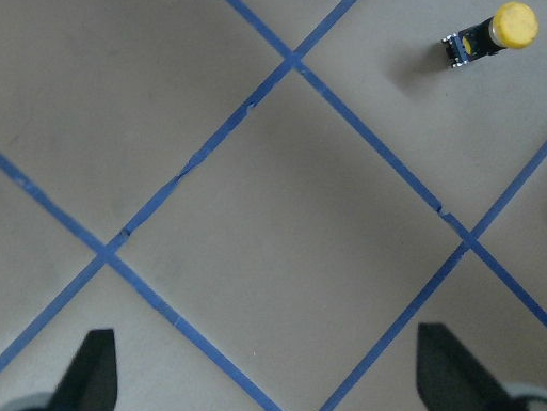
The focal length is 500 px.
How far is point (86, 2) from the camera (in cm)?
42.1
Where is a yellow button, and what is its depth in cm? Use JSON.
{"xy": [516, 25], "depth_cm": 40.0}
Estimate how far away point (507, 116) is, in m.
0.48
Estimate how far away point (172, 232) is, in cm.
42.9
